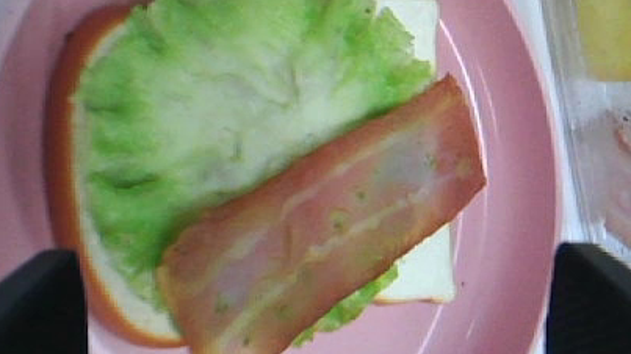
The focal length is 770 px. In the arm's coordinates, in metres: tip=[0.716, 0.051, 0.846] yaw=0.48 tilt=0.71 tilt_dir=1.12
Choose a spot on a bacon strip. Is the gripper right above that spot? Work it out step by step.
Bacon strip: at (266, 260)
Where the gripper would land: (101, 230)
Error right in the image ≈ 0.046 m
Error up in the image ≈ -0.011 m
Image right, in the arm's axes = (cos(yaw), sin(yaw)) = (cos(0.48), sin(0.48)) = (0.887, 0.462)
Image up, in the arm's axes = (-sin(yaw), cos(yaw)) = (-0.462, 0.887)
Move = error right × image right + error up × image up = 0.046 × (0.887, 0.462) + (-0.011) × (-0.462, 0.887) = (0.046, 0.011) m
Target = tip + move = (0.716, 0.051) + (0.046, 0.011) = (0.762, 0.062) m
Distance to move = √(0.046² + 0.011²) = 0.047 m
Lined up (within 0.02 m)? 0.047 ≥ 0.02, so no
